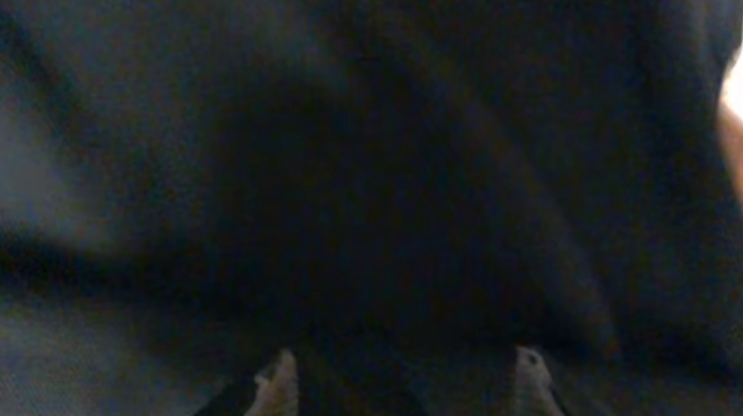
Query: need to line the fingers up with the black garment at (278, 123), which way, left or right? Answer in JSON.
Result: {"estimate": "left"}
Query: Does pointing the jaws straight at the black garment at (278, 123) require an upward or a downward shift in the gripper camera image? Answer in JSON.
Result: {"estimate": "up"}
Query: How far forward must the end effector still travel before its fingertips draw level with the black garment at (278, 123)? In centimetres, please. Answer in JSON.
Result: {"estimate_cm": 5.1}
